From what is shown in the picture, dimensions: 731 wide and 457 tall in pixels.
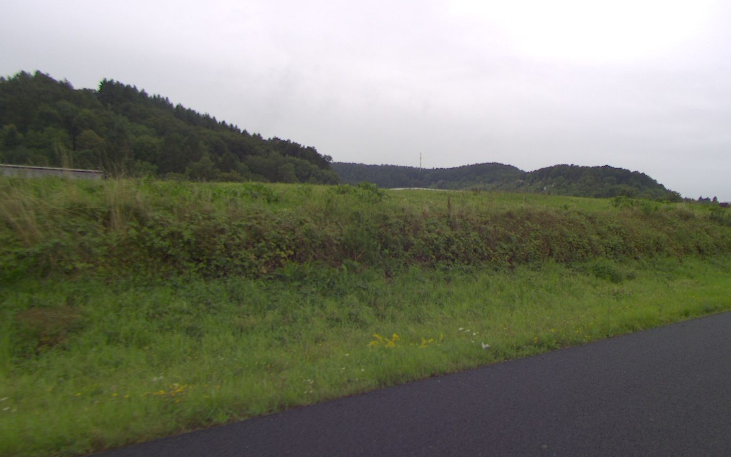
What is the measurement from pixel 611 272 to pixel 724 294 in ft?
9.78

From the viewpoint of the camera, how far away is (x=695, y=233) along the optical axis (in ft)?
72.5

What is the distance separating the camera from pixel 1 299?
7.05 metres

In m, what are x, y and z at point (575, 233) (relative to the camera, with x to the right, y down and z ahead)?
(6.69, 0.14, 16.31)

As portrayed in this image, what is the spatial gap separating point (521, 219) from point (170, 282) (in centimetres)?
1107

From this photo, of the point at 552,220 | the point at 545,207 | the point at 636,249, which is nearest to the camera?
the point at 552,220

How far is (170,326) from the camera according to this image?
7.41 metres

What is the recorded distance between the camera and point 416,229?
12679 millimetres

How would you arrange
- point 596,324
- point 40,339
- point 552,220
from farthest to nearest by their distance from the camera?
point 552,220 → point 596,324 → point 40,339

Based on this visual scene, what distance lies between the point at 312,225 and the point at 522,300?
15.3 ft

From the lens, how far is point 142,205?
30.6 feet

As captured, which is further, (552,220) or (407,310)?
(552,220)

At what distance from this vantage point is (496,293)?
37.7ft

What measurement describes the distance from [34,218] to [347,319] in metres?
4.90

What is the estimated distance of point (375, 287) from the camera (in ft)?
32.9

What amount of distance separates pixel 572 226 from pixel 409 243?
733cm

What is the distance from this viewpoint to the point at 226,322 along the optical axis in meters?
7.71

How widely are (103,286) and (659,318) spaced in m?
9.46

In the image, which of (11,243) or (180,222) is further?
(180,222)

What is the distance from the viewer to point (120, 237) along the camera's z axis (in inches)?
337

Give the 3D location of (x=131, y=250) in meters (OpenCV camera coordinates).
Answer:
(-3.69, 0.34, 8.65)

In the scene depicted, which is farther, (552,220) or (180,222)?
(552,220)

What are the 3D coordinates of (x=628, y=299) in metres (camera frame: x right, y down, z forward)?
(6.06, 1.57, 11.74)
